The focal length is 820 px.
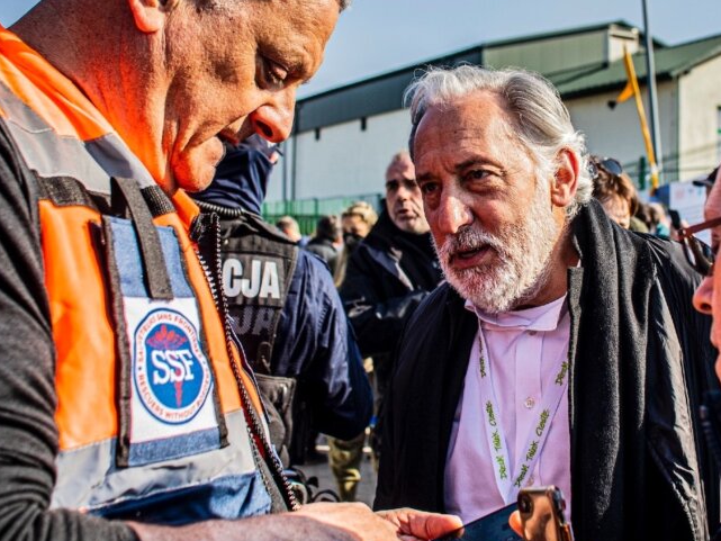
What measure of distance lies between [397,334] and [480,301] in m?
2.41

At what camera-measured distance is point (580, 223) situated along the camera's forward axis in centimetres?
250

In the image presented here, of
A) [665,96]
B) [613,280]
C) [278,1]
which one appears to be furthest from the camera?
[665,96]

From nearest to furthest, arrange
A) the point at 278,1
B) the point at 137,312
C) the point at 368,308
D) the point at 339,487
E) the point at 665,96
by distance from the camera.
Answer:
1. the point at 137,312
2. the point at 278,1
3. the point at 368,308
4. the point at 339,487
5. the point at 665,96

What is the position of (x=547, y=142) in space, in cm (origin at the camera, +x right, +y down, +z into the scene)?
(60, -41, 256)

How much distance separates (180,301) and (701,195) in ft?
25.7

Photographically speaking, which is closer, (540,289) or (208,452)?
(208,452)

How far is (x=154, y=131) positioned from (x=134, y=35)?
0.17m

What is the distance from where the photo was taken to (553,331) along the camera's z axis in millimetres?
2419

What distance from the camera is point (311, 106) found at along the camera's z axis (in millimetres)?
44127

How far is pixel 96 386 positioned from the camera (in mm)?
1174

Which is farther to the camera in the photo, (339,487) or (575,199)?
(339,487)

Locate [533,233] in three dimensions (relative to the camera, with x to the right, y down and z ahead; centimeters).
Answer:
(53, -11, 248)

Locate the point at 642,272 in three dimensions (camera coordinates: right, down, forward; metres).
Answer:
(0.84, 0.01, 2.34)

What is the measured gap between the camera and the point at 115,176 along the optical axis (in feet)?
4.54

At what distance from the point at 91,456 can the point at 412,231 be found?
418 cm

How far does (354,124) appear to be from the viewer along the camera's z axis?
1550 inches

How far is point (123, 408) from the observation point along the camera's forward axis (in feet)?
3.91

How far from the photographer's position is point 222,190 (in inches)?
138

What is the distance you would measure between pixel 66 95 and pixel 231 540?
2.43ft

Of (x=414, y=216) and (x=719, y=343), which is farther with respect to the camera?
(x=414, y=216)

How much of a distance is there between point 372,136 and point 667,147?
1538cm

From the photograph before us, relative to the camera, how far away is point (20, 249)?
1.11 meters
